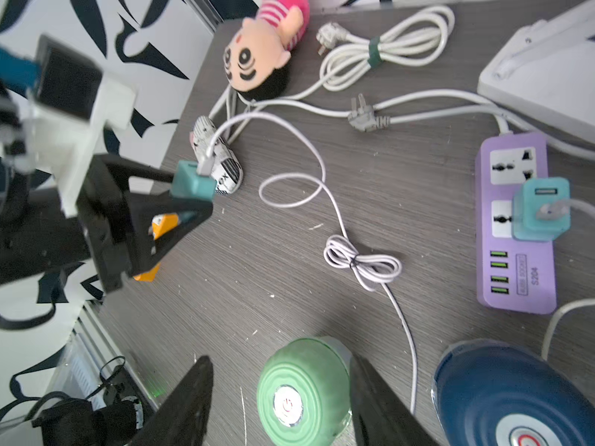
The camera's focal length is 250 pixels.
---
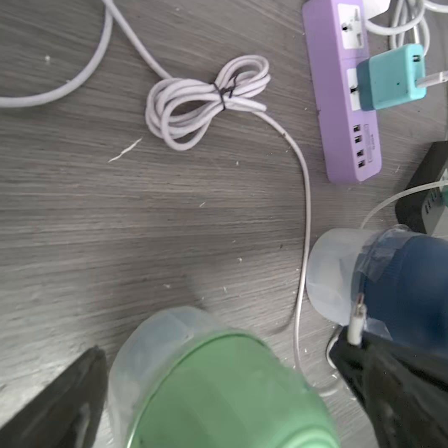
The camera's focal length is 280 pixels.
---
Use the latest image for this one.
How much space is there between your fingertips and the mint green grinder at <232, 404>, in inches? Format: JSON {"value_in": 0.7}
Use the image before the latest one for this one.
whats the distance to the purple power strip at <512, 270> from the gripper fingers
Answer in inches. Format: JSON {"value_in": 9.5}
